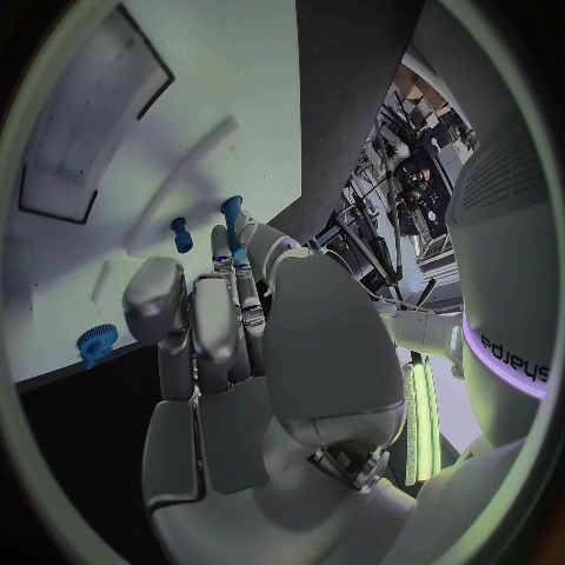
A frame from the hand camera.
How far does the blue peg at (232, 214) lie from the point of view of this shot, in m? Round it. Roughly 0.12 metres.
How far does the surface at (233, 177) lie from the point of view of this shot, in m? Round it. Roughly 0.11 metres.
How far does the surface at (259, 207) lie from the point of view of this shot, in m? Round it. Roughly 0.18 metres.
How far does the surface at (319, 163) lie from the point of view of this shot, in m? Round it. Roughly 0.18 metres.
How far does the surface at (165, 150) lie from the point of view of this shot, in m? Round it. Roughly 0.06 metres.
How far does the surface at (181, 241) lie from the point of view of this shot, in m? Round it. Roughly 0.10 metres.
